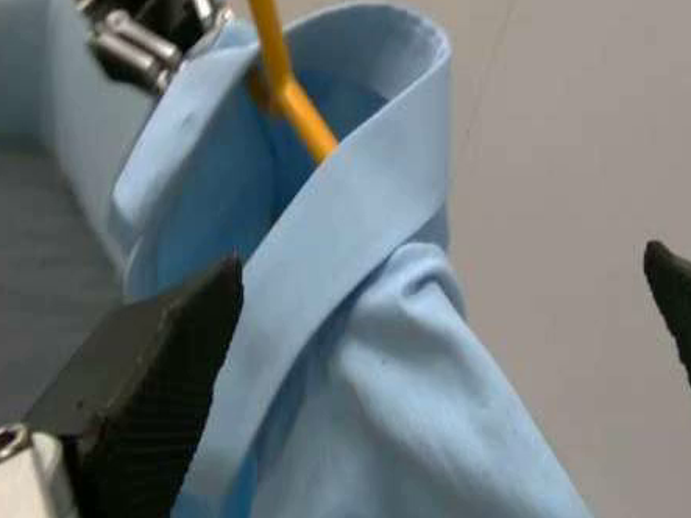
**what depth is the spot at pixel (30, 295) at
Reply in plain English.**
About 1095 millimetres.

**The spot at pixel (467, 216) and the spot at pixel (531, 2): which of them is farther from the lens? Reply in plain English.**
My answer is the spot at pixel (467, 216).

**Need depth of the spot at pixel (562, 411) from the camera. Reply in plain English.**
Looks like 703 millimetres.

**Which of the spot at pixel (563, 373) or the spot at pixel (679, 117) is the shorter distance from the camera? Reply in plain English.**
The spot at pixel (679, 117), I think.

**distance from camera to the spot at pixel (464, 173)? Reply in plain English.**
About 775 millimetres.

